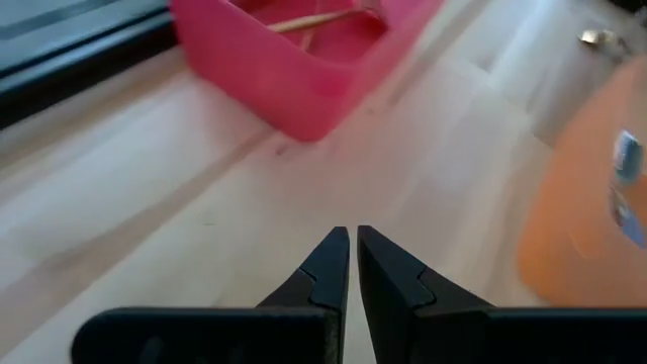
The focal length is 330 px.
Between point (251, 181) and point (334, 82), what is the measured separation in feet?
0.230

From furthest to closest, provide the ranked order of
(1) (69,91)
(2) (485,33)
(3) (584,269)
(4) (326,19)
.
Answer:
(2) (485,33) → (4) (326,19) → (1) (69,91) → (3) (584,269)

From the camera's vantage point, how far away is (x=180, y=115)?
0.192 meters

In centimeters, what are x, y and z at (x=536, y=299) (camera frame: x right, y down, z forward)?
(11.9, 6.5, 18.3)

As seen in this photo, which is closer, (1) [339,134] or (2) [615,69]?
(1) [339,134]

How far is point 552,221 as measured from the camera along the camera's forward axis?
0.172 metres

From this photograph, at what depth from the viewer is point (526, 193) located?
0.225 meters

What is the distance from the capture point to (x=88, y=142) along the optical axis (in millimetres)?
170

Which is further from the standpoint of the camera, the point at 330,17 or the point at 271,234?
the point at 330,17

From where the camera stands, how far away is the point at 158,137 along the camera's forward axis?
0.596 feet

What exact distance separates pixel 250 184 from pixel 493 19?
33.4 cm

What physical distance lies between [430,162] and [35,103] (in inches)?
9.00

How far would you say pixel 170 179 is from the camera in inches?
6.70

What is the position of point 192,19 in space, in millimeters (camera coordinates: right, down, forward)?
(-71, -88, 173)

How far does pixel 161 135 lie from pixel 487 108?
0.242m

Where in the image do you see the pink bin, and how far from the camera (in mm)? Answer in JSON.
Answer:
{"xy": [303, 56], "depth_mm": 145}

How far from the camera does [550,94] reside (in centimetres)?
29.9

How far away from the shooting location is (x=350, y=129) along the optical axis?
21.8 cm
